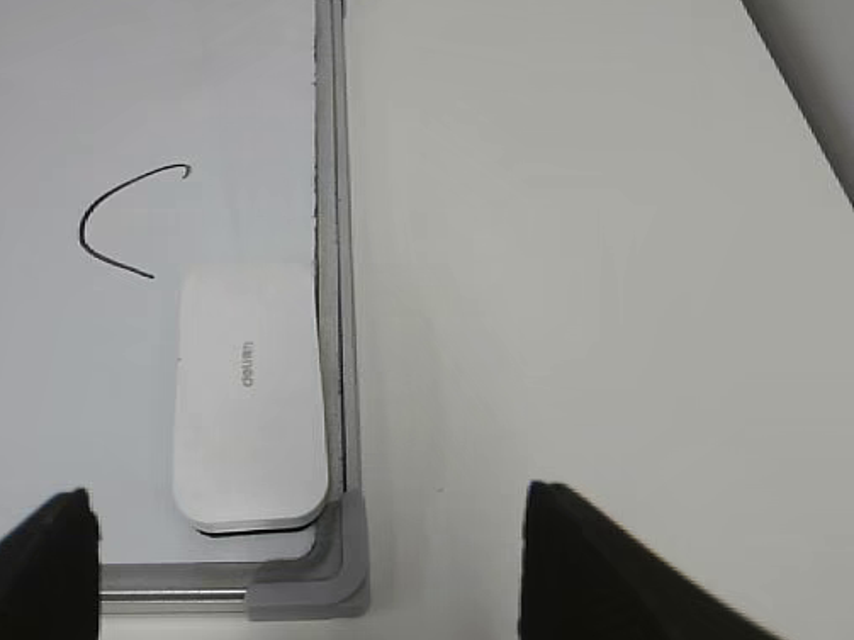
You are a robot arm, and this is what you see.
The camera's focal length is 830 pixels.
Approach-axis distance from fingertips to the eraser seen at (252,401), please. (in cm) Roughly is fine. Say it as you would aloud. Twenty-three centimetres
In the left-right direction, how far is the eraser seen at (252,401) from the fingers? (in cm) Roughly is fine. Say it as you would aloud. Left two centimetres
Tell me how far the end effector's fingertips are from the grey corner cap seen at (321,576). (in cm) Roughly is fine. Say it as you would aloud. Twenty-one centimetres
